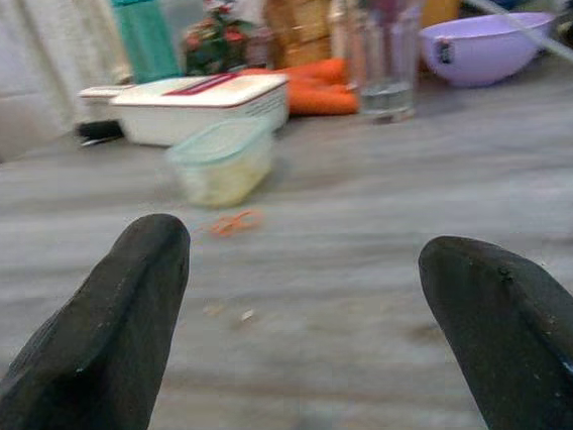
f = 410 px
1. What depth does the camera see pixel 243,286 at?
23.6 cm
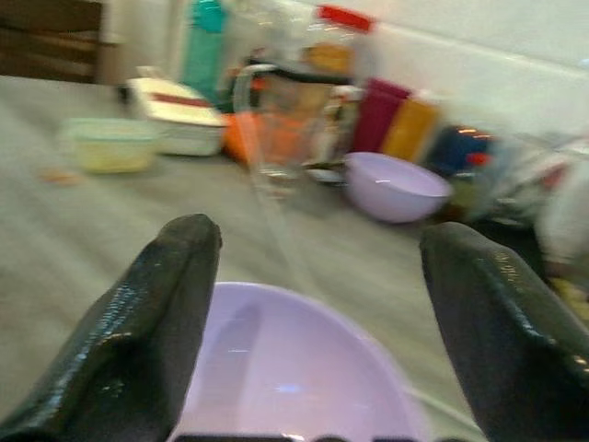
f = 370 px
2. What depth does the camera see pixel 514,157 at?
52.3 cm
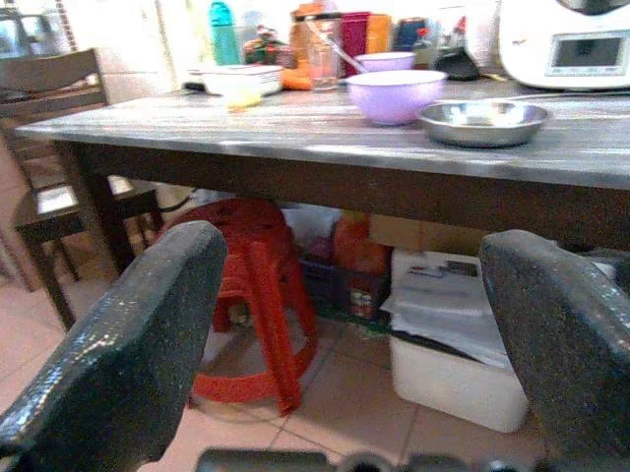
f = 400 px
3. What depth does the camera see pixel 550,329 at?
7.4 cm
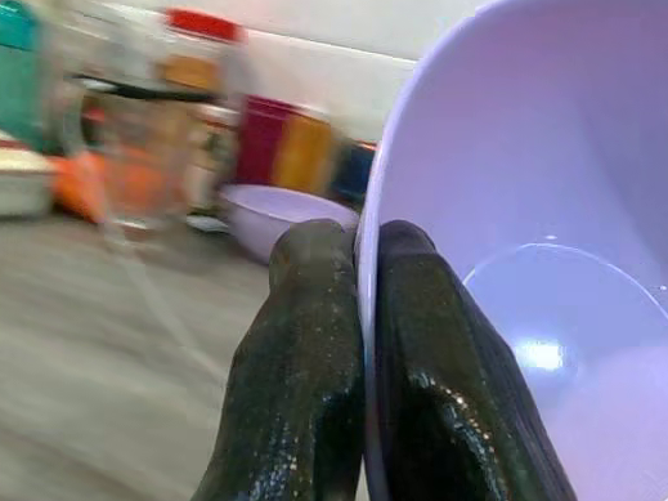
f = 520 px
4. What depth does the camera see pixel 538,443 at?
6.2 cm
